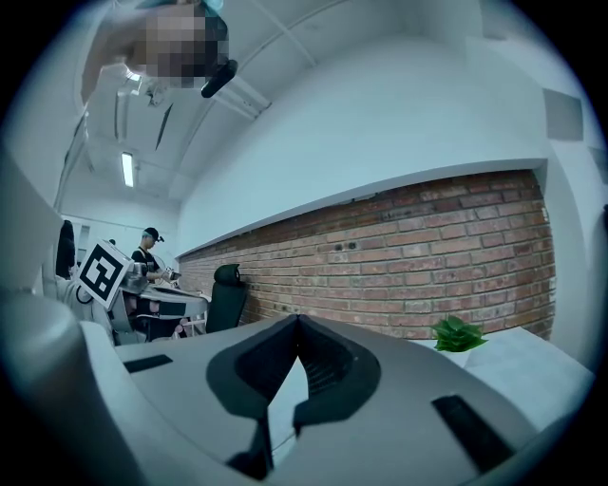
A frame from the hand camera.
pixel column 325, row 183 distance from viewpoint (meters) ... 0.645
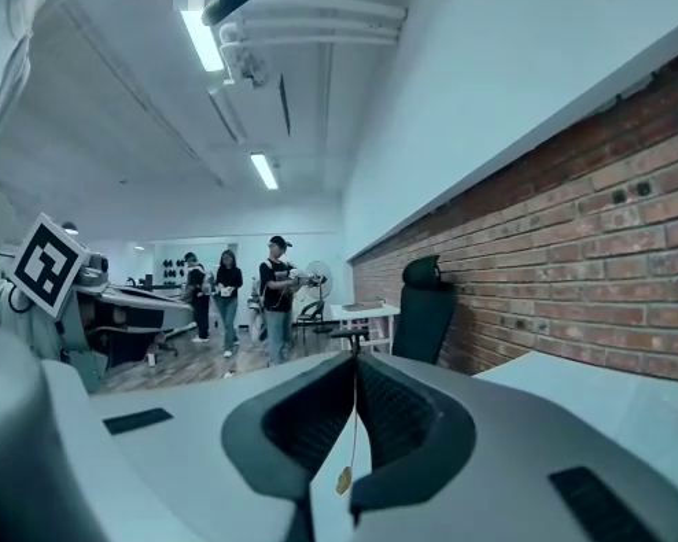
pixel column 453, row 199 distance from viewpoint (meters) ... 0.940
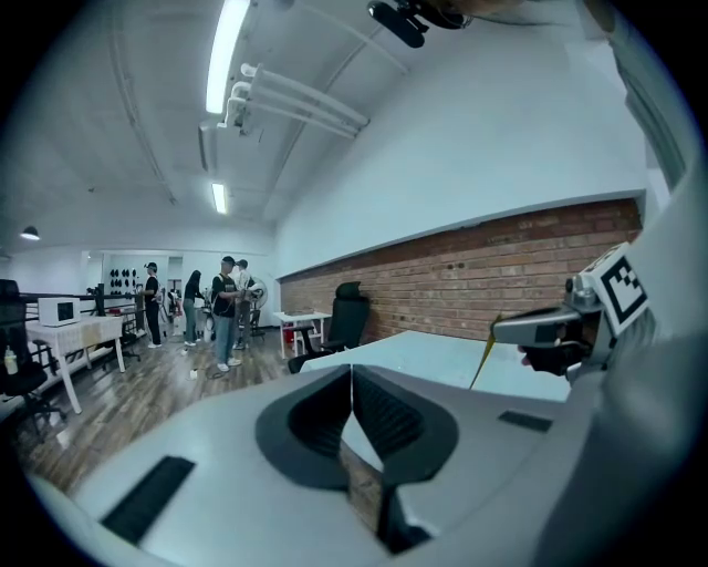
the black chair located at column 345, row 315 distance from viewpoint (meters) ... 1.532
